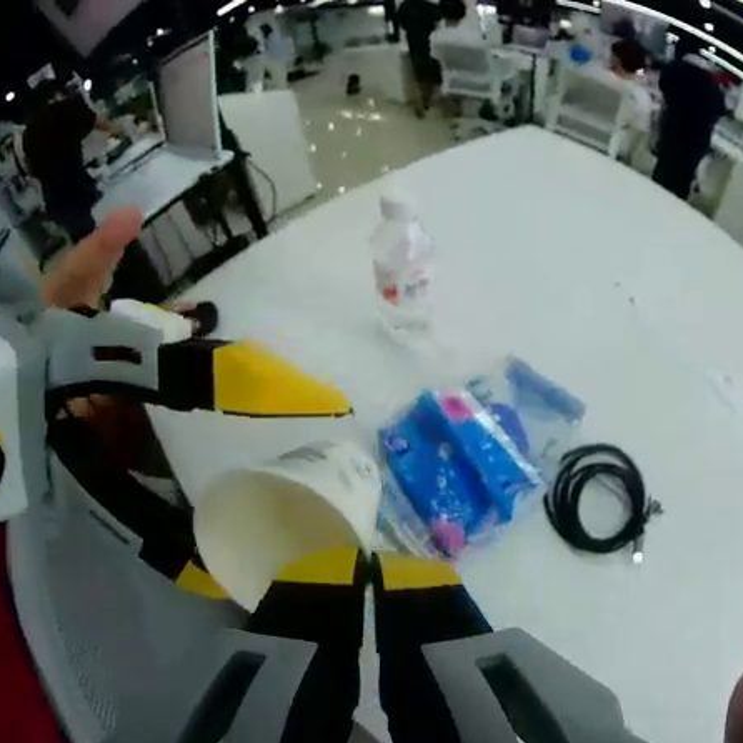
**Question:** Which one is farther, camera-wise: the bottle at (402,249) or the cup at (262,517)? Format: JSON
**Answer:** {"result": "bottle"}

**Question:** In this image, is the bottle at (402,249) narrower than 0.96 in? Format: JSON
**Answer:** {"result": false}

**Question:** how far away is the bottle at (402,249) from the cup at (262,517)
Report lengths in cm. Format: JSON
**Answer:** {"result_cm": 25.7}

